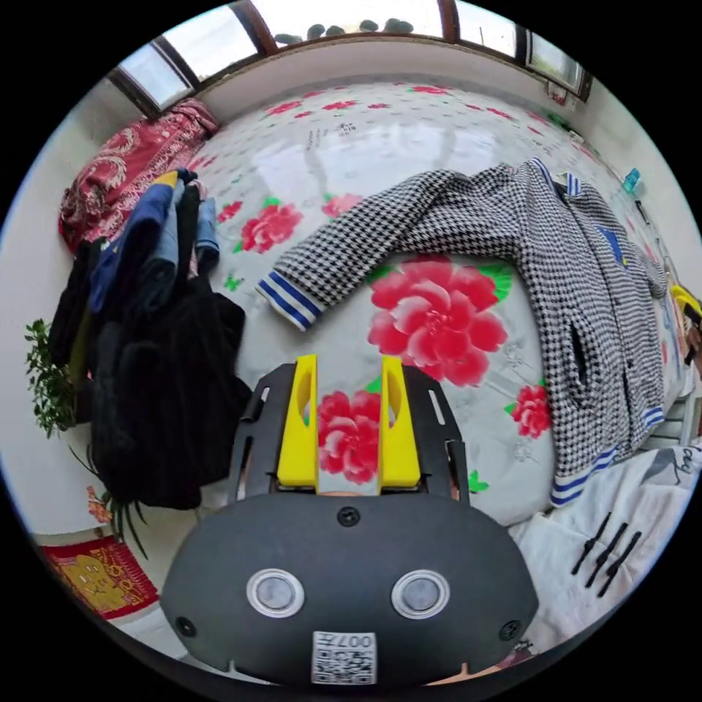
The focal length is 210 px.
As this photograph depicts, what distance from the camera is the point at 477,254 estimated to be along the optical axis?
0.29 metres

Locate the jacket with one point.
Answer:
(570,292)

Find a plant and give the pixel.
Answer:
(47,373)

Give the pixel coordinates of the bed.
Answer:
(380, 146)
